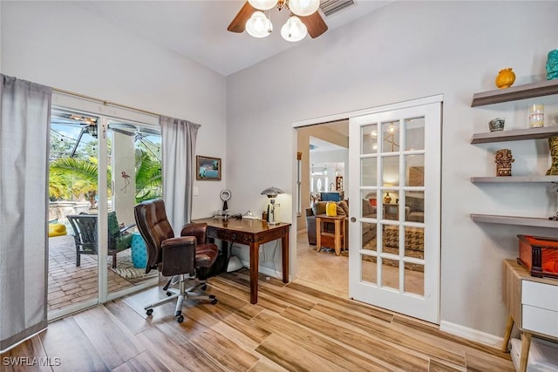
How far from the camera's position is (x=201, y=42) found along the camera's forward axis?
2902 millimetres

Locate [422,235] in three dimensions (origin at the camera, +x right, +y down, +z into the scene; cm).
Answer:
(138, 48, 214)

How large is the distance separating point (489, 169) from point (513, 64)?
840 millimetres

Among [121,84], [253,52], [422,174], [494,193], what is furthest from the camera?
[253,52]

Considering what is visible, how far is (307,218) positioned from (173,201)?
2.79 metres

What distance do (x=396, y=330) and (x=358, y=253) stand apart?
75cm

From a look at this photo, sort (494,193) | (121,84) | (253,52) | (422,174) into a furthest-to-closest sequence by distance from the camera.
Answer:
(253,52) → (121,84) → (422,174) → (494,193)

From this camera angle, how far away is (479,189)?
1.86m

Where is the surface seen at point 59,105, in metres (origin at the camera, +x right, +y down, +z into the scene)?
(-2.11, -0.77, 2.14)

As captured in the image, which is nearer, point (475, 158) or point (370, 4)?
point (475, 158)

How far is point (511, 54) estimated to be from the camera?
1761 millimetres

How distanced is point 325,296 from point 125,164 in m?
2.90

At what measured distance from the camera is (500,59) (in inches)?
70.7

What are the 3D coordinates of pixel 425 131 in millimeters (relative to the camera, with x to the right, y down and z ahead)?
(1382, -508, 2094)

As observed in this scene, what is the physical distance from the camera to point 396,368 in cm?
161

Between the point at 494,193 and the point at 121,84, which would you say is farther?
the point at 121,84

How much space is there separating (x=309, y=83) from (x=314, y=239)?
311cm

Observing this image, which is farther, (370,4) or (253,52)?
(253,52)

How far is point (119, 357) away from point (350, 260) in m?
2.27

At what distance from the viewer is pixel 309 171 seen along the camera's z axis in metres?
6.39

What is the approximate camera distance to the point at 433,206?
6.81ft

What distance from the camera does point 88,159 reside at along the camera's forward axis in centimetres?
245

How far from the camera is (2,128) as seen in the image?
1.79m
